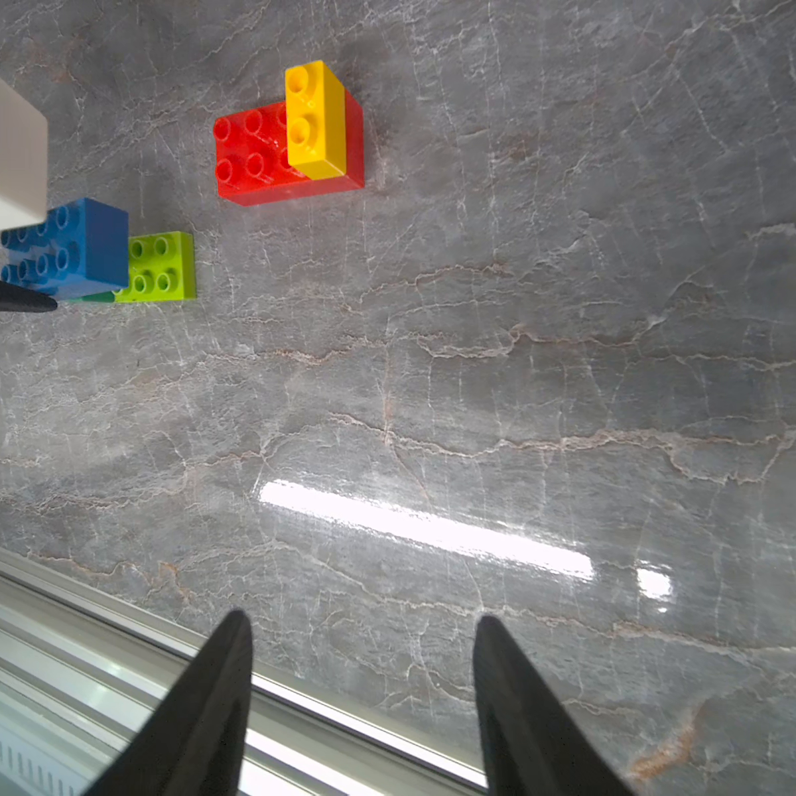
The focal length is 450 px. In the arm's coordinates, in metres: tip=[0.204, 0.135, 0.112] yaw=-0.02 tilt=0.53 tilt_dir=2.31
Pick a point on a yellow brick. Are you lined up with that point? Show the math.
Yellow brick: pixel (314, 89)
Where the gripper would land: (451, 491)
Gap right in the picture ≈ -0.045 m
Gap up in the picture ≈ 0.142 m
Picture right, in the arm's axes = (cos(yaw), sin(yaw)) = (cos(-0.02), sin(-0.02)) = (1.000, -0.020)
Picture up, in the arm's axes = (-sin(yaw), cos(yaw)) = (0.020, 1.000)
Move = gap right × picture right + gap up × picture up = -0.045 × (1.000, -0.020) + 0.142 × (0.020, 1.000) = (-0.042, 0.143) m
Target = tip + move = (0.204, 0.135) + (-0.042, 0.143) = (0.162, 0.278) m
Length of the move = √((-0.042)² + 0.143²) = 0.149 m
Lined up (within 0.02 m)? 0.149 ≥ 0.02, so no
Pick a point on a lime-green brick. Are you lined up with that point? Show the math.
Lime-green brick: pixel (163, 274)
Where the gripper would land: (451, 491)
Gap right in the picture ≈ -0.147 m
Gap up in the picture ≈ 0.090 m
Picture right, in the arm's axes = (cos(yaw), sin(yaw)) = (cos(-0.02), sin(-0.02)) = (1.000, -0.020)
Picture up, in the arm's axes = (-sin(yaw), cos(yaw)) = (0.020, 1.000)
Move = gap right × picture right + gap up × picture up = -0.147 × (1.000, -0.020) + 0.090 × (0.020, 1.000) = (-0.145, 0.093) m
Target = tip + move = (0.204, 0.135) + (-0.145, 0.093) = (0.059, 0.228) m
Length of the move = √((-0.145)² + 0.093²) = 0.172 m
Lined up (within 0.02 m)? 0.172 ≥ 0.02, so no
